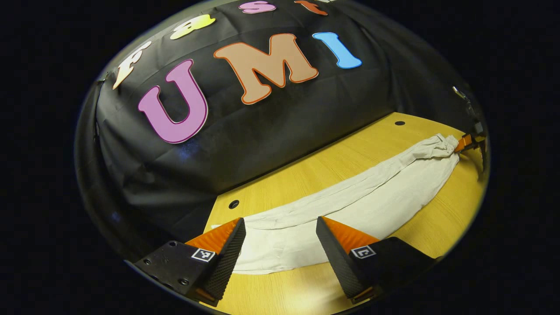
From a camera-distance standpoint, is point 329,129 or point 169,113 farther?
point 329,129

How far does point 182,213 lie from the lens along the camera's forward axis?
1.777 ft

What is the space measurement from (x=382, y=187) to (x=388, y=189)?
0.061 ft

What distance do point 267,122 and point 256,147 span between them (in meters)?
0.117

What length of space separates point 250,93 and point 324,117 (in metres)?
0.313

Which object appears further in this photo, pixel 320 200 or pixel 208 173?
pixel 208 173

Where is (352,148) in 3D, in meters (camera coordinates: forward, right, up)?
(0.503, 0.287, 0.058)

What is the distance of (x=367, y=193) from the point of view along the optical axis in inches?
11.05

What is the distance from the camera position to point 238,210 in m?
0.478

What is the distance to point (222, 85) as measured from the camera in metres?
0.378

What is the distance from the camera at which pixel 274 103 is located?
1.529 feet

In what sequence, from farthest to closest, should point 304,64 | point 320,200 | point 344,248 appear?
point 304,64, point 320,200, point 344,248

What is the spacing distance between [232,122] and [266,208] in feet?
1.160

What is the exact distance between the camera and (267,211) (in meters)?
0.402

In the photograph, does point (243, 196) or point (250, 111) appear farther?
point (243, 196)

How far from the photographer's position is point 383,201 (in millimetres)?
236

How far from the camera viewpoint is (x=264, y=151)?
548 millimetres

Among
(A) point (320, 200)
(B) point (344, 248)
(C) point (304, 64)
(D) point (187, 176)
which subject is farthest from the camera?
(D) point (187, 176)

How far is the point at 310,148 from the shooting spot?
0.593 meters

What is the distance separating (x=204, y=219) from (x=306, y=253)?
59.7cm

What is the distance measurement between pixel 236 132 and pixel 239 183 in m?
0.258

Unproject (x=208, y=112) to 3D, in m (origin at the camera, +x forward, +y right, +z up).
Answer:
(0.409, -0.247, 0.190)

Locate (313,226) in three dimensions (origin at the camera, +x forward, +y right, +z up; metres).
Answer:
(0.280, 0.076, -0.169)
